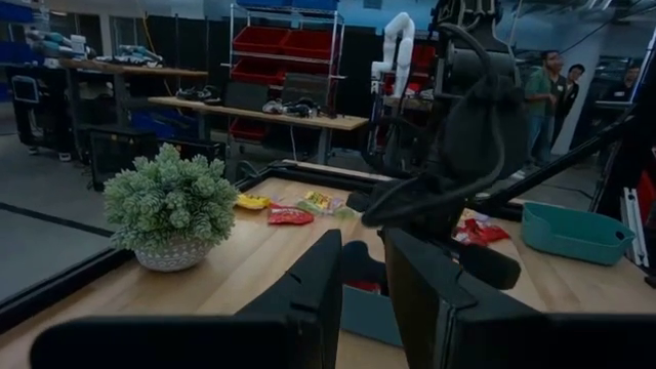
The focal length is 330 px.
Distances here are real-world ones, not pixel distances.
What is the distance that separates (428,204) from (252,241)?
30.8 cm

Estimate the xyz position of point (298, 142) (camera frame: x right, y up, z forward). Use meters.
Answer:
(-0.296, 0.421, 3.133)

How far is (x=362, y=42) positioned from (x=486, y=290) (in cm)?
379.8

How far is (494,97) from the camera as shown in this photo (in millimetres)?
244

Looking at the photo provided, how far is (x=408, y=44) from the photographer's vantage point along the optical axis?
271.4cm

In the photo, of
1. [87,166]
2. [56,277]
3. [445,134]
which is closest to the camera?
[445,134]

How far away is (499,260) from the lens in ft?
0.901

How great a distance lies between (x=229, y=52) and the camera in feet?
12.389

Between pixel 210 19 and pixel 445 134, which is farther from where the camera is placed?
pixel 210 19

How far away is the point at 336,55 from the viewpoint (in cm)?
353.9

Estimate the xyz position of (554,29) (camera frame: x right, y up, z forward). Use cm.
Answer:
(255.3, 180.8, 374.7)

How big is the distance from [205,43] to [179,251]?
404.8 cm

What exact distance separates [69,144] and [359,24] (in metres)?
3.324

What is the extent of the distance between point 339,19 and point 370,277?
3782mm

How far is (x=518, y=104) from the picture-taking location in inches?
9.62

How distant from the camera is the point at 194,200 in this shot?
0.370 metres

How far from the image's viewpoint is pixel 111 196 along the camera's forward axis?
0.353 m

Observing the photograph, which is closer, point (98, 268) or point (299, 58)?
point (98, 268)

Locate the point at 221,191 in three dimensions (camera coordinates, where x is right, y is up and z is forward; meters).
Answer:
(-0.127, -0.004, 0.390)

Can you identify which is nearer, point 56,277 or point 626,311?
point 56,277

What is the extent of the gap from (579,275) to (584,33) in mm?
4461

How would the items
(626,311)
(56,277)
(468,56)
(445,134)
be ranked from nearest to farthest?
(445,134) → (468,56) → (56,277) → (626,311)

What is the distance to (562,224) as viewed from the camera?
0.618m
